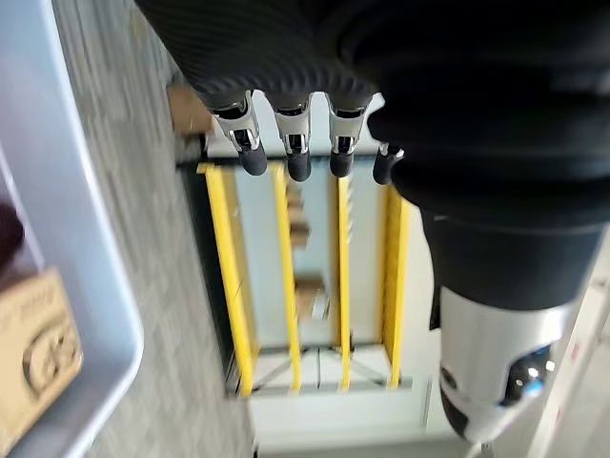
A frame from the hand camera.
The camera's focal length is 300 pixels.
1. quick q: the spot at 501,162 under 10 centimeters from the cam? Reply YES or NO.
YES.
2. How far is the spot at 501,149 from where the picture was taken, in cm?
5.0 centimeters.
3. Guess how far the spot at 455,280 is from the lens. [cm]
6.9 centimeters.
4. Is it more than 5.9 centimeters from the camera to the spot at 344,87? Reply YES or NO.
YES.
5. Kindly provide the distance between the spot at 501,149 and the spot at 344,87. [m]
0.054 meters.
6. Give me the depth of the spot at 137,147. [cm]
109.0 centimeters.
